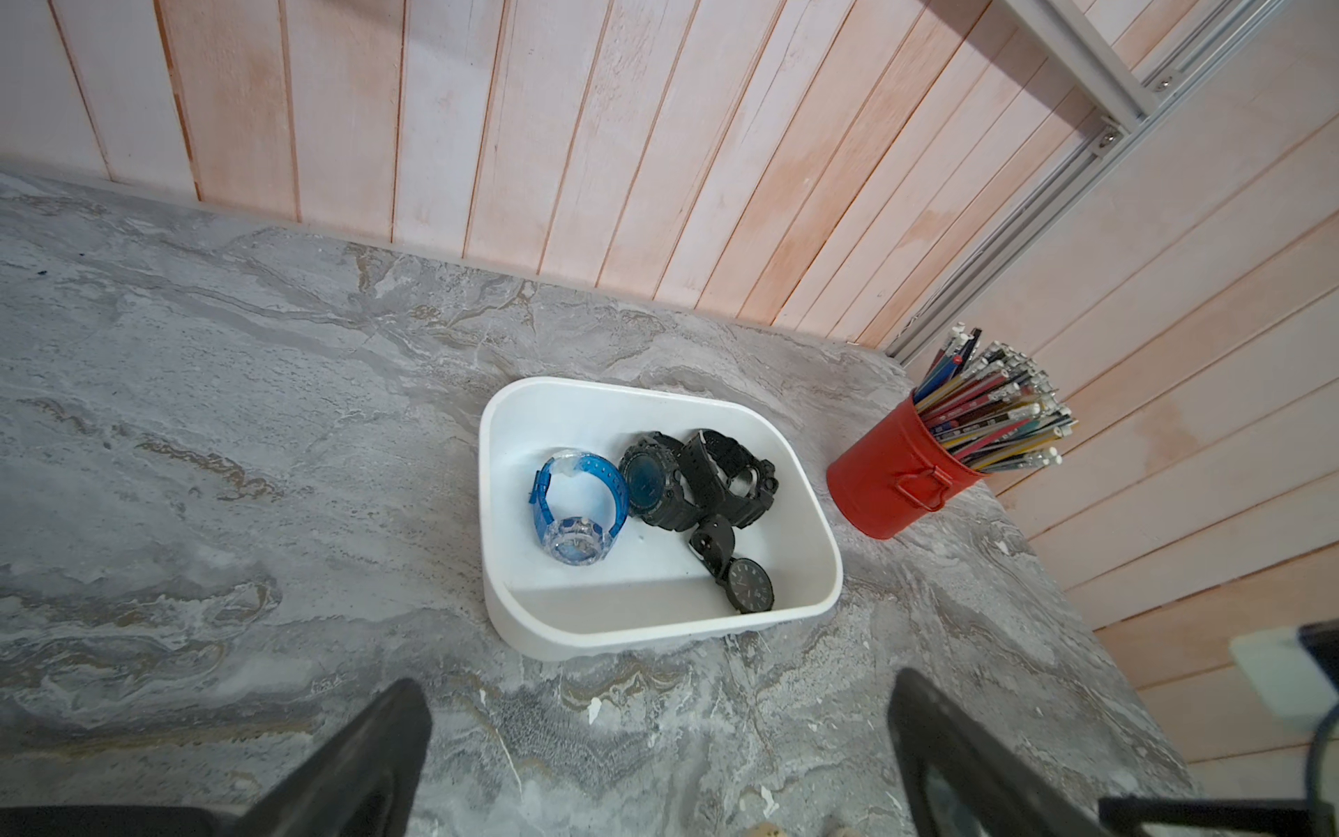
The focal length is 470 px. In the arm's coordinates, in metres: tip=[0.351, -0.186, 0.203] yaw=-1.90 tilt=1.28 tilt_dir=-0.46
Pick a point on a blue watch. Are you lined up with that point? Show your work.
Blue watch: at (574, 538)
Spot straight below the gripper: (490, 821)
Gap right in the image ≈ 0.012 m
Gap up in the image ≈ 0.125 m
Image right, in the arm's axes = (cos(yaw), sin(yaw)) = (cos(-1.90), sin(-1.90)) = (-0.323, -0.946)
Image up, in the arm's axes = (-sin(yaw), cos(yaw)) = (0.946, -0.323)
Move = gap right × image right + gap up × image up = 0.012 × (-0.323, -0.946) + 0.125 × (0.946, -0.323) = (0.114, -0.052) m
Target = tip + move = (0.351, -0.186) + (0.114, -0.052) = (0.465, -0.238) m
Length of the move = √(0.114² + (-0.052)²) = 0.125 m
Lined up (within 0.02 m)? 0.125 ≥ 0.02, so no
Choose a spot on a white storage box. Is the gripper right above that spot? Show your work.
White storage box: at (648, 597)
Spot straight below the gripper: (490, 821)
Gap right in the image ≈ 0.075 m
Gap up in the image ≈ 0.115 m
Image right, in the arm's axes = (cos(yaw), sin(yaw)) = (cos(-1.90), sin(-1.90)) = (-0.323, -0.946)
Image up, in the arm's axes = (-sin(yaw), cos(yaw)) = (0.946, -0.323)
Move = gap right × image right + gap up × image up = 0.075 × (-0.323, -0.946) + 0.115 × (0.946, -0.323) = (0.085, -0.108) m
Target = tip + move = (0.351, -0.186) + (0.085, -0.108) = (0.436, -0.294) m
Length of the move = √(0.085² + (-0.108)²) = 0.137 m
Lined up (within 0.02 m)? 0.137 ≥ 0.02, so no
